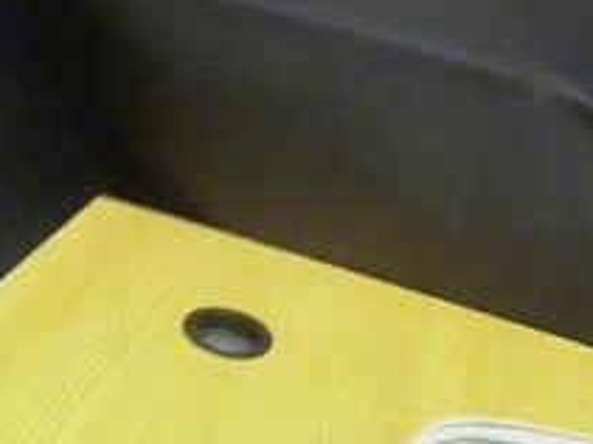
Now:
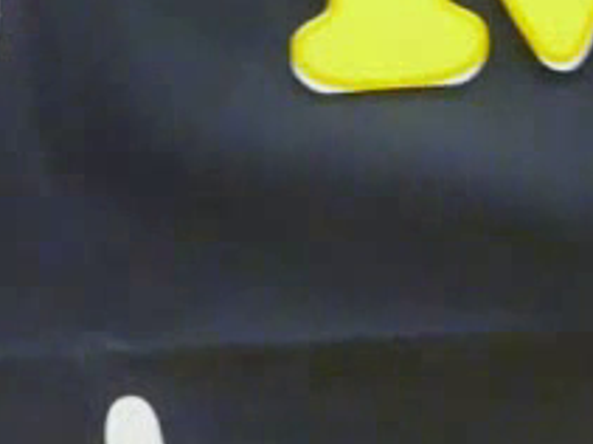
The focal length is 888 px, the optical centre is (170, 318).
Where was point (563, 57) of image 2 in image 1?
out of view
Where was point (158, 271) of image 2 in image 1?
out of view
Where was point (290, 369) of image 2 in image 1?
out of view
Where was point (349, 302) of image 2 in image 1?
out of view
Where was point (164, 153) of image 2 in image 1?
out of view
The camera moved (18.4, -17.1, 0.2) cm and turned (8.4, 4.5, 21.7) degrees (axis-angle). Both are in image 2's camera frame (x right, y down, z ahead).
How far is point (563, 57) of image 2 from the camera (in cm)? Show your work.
Match in image 1: out of view, so can't triangulate
Depth by eye ≈ 43.3 cm
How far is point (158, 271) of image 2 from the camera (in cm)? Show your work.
Match in image 1: out of view, so can't triangulate
Depth by eye ≈ 50.9 cm
